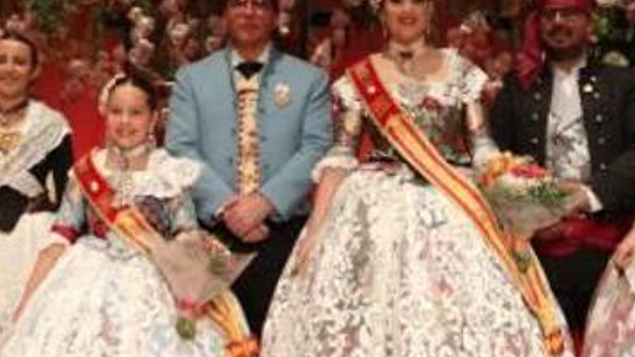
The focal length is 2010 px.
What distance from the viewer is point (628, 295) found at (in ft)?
17.1

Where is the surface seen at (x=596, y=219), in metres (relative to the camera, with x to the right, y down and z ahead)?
(0.81, 0.12, 5.82)

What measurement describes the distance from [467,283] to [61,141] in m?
1.59

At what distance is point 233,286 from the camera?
6009 millimetres

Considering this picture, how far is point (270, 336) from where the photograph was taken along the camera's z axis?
544cm

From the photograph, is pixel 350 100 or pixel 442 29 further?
pixel 442 29

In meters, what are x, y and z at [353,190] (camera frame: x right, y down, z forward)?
(0.10, 0.03, 5.41)

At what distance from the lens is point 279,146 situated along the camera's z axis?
5.95 meters

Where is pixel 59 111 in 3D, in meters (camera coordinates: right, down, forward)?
(-0.89, -0.23, 6.96)

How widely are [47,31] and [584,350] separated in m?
2.25

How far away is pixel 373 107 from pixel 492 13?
1310mm

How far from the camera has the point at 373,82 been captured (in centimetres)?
552

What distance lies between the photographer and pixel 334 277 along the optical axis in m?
5.27

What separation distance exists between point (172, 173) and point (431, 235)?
0.81m

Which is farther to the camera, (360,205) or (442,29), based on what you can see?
(442,29)

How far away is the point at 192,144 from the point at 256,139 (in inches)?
7.5

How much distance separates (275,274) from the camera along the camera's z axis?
19.6ft

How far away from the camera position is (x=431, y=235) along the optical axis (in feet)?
17.3

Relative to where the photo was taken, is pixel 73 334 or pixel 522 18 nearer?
pixel 73 334

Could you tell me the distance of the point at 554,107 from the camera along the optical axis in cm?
579

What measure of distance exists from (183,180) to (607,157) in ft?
3.95
